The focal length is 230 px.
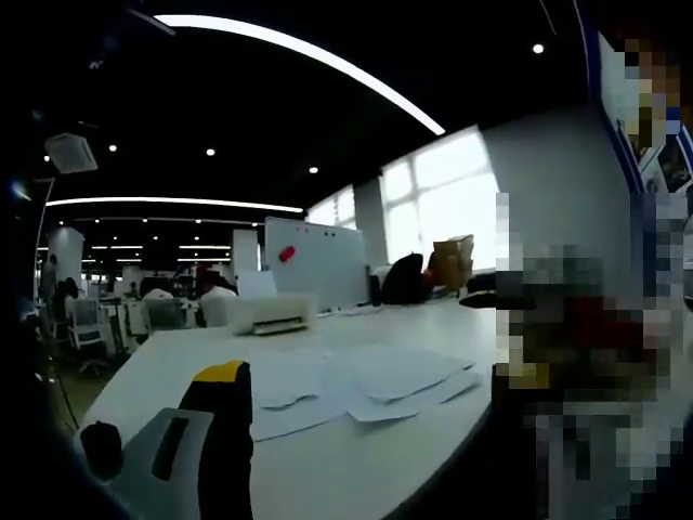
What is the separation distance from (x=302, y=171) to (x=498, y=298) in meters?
4.072

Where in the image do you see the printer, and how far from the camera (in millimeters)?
(269, 312), 908 millimeters

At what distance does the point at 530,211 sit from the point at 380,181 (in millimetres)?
2420

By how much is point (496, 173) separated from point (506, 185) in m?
0.199

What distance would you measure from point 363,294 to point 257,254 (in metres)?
5.100

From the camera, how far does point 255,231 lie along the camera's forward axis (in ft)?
19.636

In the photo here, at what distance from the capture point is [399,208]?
337.9 centimetres

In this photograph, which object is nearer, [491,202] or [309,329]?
[309,329]

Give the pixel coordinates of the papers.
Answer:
(357,379)

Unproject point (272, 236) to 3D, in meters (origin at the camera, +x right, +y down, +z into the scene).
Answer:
(-0.568, -0.153, 1.309)

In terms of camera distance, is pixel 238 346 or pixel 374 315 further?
pixel 374 315

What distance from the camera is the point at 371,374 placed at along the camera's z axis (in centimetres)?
40.0

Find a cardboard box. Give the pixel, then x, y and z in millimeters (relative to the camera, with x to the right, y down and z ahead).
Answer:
(453, 258), at (689, -27, 1706)

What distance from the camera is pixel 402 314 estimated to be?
1104 mm

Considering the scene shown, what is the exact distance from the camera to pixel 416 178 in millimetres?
3152

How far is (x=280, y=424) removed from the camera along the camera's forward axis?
22.7 cm

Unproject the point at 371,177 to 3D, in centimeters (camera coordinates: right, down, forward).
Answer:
(11.4, -147.8, 380.4)

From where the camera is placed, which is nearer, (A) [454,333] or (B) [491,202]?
(A) [454,333]

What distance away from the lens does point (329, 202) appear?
187.32 inches

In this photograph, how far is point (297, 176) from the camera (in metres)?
3.890
